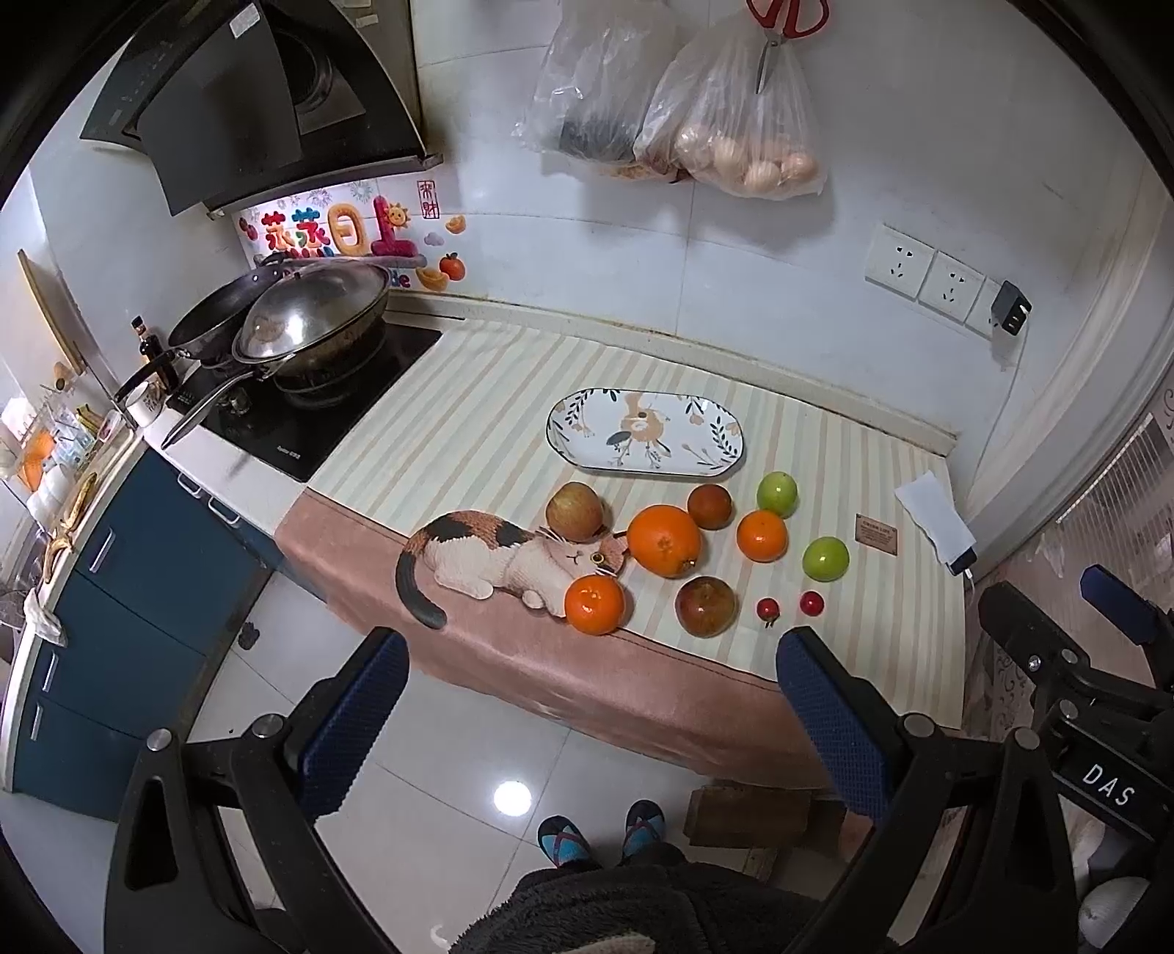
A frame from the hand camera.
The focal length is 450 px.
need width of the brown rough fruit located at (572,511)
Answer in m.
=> 0.07
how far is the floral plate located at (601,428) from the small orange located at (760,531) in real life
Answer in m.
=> 0.27
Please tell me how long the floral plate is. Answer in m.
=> 0.28
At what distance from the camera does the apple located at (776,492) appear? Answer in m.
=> 0.53
